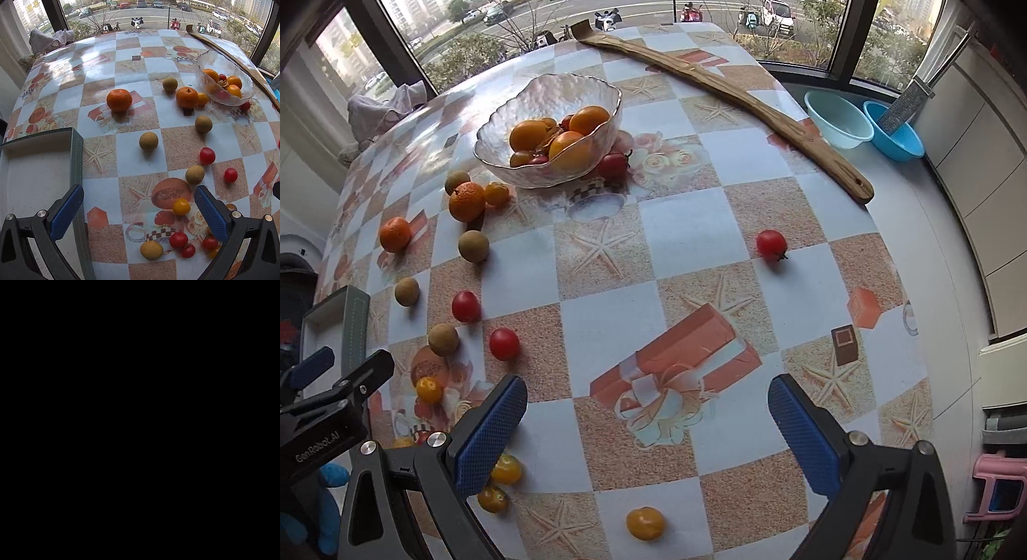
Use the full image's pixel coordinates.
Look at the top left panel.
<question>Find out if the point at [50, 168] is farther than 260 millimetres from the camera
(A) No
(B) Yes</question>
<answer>A</answer>
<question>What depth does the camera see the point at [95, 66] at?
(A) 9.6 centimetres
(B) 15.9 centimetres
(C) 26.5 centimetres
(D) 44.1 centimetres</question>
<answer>C</answer>
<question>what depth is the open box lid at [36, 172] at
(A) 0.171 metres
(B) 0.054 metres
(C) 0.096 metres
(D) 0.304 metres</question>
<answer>A</answer>
